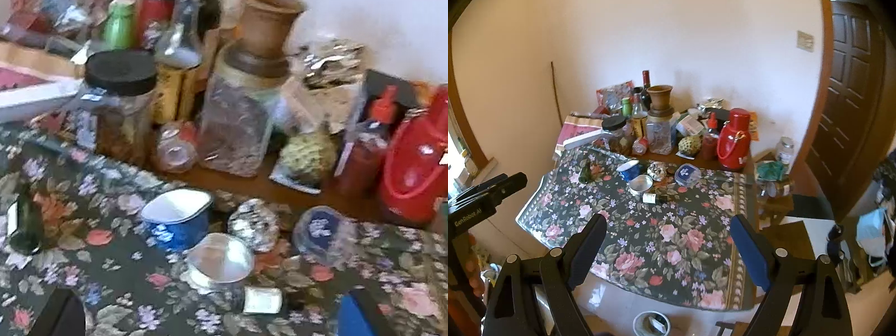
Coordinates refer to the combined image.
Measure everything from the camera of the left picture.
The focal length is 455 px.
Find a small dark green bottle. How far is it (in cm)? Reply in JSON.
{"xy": [25, 222], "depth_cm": 45.4}
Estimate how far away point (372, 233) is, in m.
0.568
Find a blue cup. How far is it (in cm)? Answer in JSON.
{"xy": [175, 214], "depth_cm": 47.9}
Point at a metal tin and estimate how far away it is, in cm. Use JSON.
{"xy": [220, 260], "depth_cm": 49.1}
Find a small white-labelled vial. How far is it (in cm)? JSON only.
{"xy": [260, 300], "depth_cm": 44.3}
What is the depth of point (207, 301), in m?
0.460
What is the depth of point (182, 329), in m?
0.428
